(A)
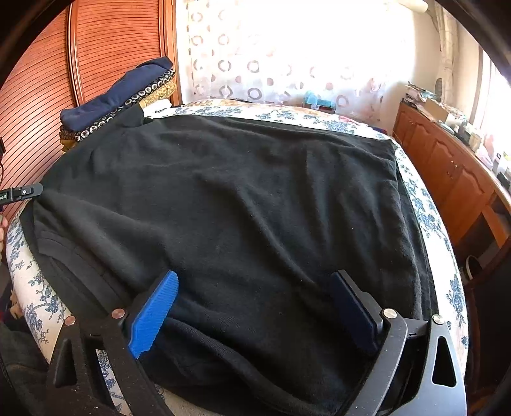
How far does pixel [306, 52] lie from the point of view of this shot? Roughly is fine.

approximately 1.3 m

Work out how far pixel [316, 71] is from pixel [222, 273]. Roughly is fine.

approximately 2.0 m

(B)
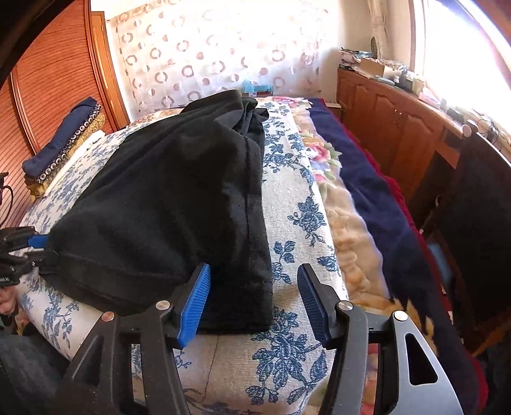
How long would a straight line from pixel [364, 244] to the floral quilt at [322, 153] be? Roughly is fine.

approximately 0.4 m

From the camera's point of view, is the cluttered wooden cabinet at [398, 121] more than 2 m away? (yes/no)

no

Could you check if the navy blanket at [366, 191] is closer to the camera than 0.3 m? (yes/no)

no

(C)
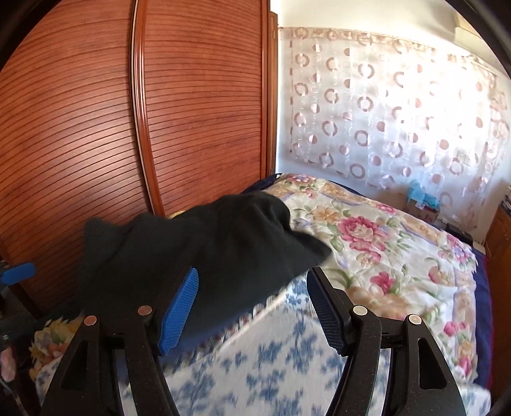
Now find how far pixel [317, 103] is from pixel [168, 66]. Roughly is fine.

approximately 1.3 m

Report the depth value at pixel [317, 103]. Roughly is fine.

approximately 1.5 m

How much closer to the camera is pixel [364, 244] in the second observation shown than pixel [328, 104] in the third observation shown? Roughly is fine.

1.0 m

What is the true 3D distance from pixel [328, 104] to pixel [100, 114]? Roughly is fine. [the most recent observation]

approximately 1.6 m

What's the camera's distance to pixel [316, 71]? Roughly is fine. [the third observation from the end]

approximately 1.4 m

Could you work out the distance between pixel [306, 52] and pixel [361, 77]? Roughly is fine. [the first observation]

approximately 0.6 m

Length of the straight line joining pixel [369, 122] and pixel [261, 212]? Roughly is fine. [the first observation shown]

approximately 2.1 m

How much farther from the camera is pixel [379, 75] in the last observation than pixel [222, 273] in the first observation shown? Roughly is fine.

1.0 m

